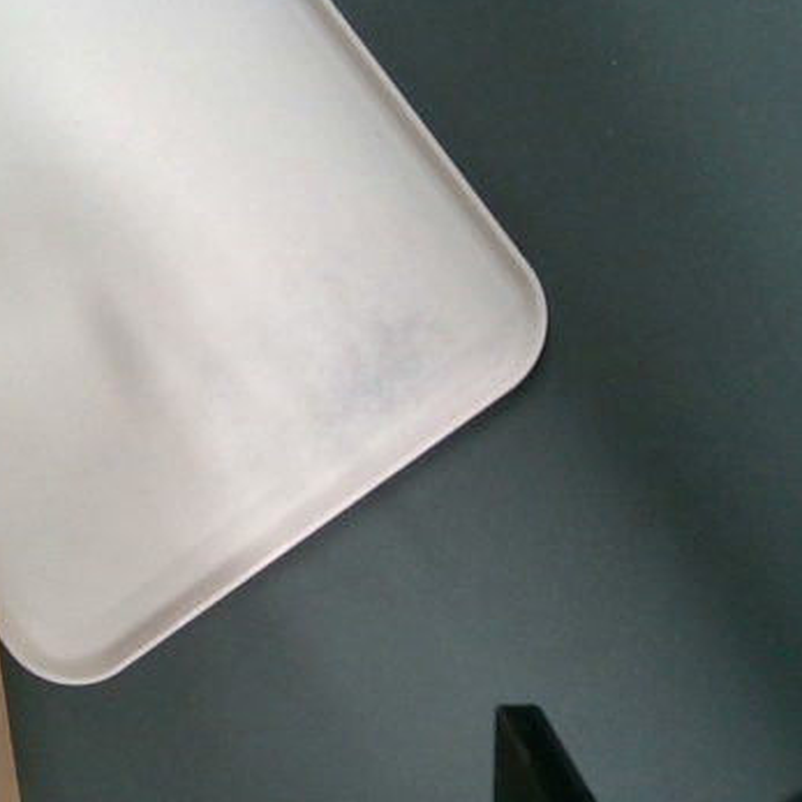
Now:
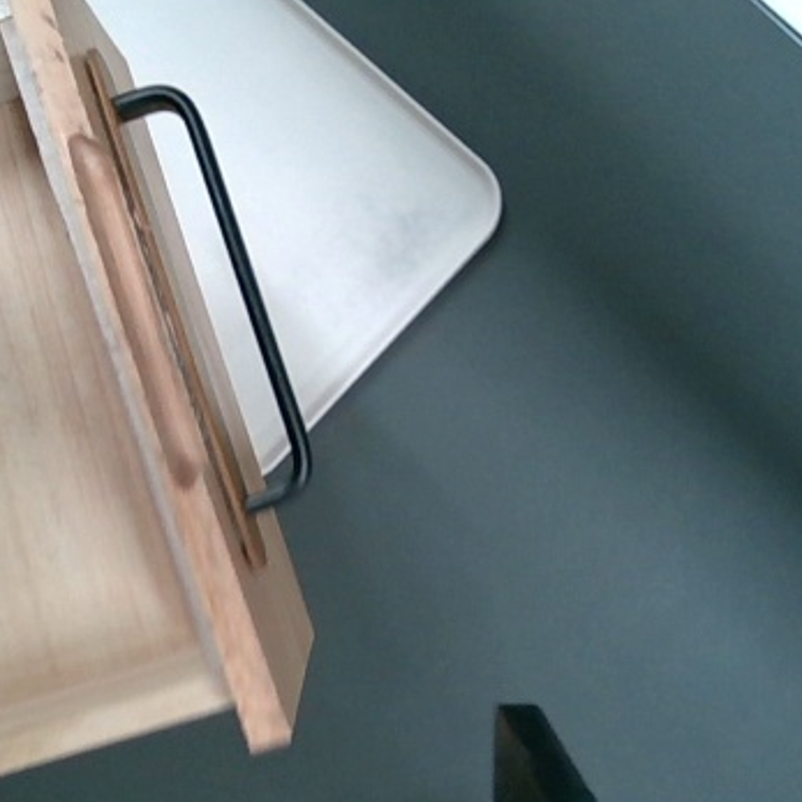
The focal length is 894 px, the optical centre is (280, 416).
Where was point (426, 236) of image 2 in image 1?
[417, 362]
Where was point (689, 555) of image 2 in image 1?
out of view
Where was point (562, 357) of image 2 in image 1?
[590, 588]
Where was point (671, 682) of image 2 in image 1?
out of view
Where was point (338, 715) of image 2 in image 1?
out of view
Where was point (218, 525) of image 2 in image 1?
out of view
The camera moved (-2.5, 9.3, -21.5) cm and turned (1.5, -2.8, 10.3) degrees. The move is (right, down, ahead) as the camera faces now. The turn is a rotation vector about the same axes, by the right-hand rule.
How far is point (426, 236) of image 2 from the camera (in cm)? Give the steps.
Match in image 1: (417, 362)
Lens distortion: small
With the camera's turn undone = (417, 362) rotated by (-1.5, 2.8, -10.3) degrees = (452, 357)
Parallax in y = 357 - 236 = 121 px
Pixels from centre = 357 - 416 = -59 px
Depth = (focal length · move down - pixels from centre · move ahead) / parallax = (894 · 9.3 - (-59) · (-21.5)) / 121 = (8314.2 - 1268.5) / 121 = 7045.7 / 121 = 58.2 cm
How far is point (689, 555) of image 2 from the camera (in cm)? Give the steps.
Match in image 1: out of view, so can't triangulate
Estimated depth ≈ 56.7 cm
